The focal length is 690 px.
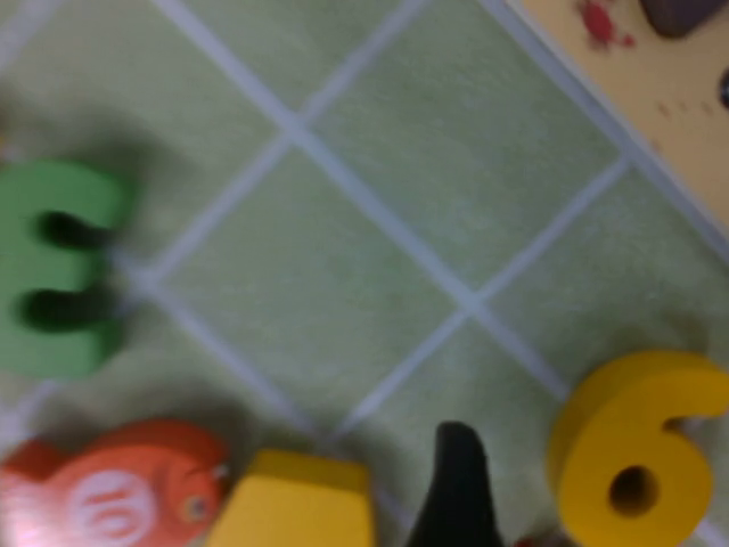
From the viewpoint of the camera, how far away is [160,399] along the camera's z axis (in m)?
0.163

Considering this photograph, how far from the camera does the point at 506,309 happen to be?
0.160 m

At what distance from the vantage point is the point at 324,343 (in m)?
0.161

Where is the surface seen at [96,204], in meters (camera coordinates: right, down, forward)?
(-0.050, -0.015, 0.134)

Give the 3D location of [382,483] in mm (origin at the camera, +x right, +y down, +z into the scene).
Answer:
(6, 49, 167)

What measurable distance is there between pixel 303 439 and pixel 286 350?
2.2 centimetres

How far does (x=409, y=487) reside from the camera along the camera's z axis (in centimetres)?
16.8

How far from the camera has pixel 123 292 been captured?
15.7cm

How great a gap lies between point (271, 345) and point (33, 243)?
5.5 centimetres

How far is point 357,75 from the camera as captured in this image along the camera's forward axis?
0.493ft

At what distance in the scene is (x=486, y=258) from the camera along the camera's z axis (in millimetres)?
158

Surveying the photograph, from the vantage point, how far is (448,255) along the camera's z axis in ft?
0.518

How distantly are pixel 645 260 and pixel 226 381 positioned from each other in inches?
3.96
